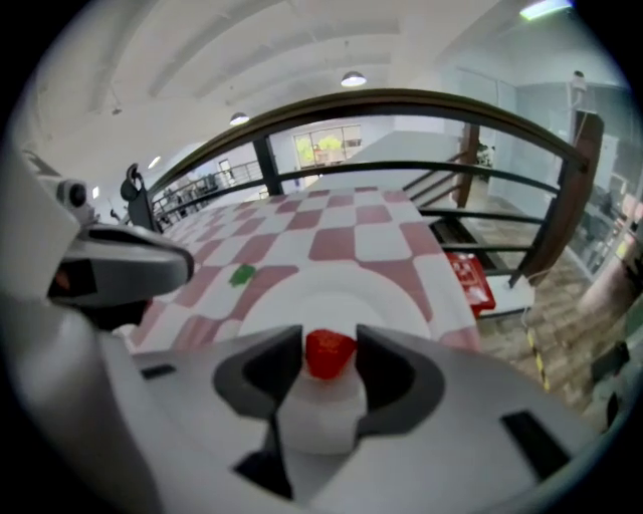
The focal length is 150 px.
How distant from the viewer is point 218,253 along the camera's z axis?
0.261 meters

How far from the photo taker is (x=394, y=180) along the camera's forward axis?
175.6 cm

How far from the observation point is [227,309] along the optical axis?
0.507ft

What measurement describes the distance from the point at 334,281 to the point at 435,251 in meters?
0.140

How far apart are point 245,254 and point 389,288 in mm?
224

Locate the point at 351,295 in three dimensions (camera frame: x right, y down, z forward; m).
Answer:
(0.025, 0.042, 0.144)

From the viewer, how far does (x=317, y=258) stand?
0.200 m

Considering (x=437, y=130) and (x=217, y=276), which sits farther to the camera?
(x=437, y=130)

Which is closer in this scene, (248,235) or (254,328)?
(254,328)

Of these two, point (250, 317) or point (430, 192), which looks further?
point (430, 192)

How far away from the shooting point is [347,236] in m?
0.229

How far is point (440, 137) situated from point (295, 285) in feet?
7.768

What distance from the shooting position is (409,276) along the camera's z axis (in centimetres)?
15.2

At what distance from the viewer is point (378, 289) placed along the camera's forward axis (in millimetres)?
138

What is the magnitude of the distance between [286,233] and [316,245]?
0.078 metres

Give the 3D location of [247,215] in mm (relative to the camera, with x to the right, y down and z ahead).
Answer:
(-226, -109, 403)

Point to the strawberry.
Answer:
(329, 351)

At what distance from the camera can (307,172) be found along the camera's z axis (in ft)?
1.729
